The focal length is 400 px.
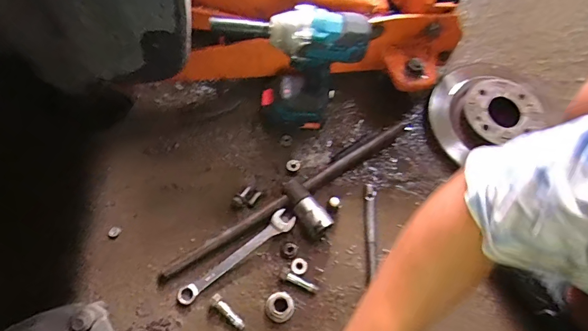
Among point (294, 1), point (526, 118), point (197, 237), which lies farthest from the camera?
point (526, 118)

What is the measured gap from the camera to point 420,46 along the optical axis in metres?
0.68

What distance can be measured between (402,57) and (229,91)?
12.06 inches

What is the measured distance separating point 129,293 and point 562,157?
57.0 centimetres

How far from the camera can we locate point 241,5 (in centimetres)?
60.0

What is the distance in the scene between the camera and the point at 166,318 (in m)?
0.58

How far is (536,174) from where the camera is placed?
11.20 inches

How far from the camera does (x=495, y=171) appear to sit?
12.82 inches

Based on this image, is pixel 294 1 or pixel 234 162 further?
pixel 234 162

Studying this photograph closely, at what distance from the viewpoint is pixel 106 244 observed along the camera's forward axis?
0.62 m

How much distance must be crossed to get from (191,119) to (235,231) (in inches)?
8.71

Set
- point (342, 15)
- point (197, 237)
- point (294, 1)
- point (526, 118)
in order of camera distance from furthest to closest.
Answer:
point (526, 118) > point (197, 237) > point (294, 1) > point (342, 15)

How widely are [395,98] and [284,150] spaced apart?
0.868 feet

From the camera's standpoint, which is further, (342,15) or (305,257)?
(305,257)

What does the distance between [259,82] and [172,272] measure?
0.34m

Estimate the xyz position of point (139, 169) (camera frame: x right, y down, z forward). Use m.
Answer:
(-0.257, 0.007, 0.668)

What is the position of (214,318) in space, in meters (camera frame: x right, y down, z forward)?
(-0.115, 0.221, 0.580)

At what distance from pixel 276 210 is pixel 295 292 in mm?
126

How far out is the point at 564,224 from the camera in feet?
0.88

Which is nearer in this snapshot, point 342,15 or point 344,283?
point 342,15

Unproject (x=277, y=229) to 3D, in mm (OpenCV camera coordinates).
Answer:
(-25, 98, 620)

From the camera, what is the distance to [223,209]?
0.66 metres

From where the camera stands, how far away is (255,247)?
615 mm
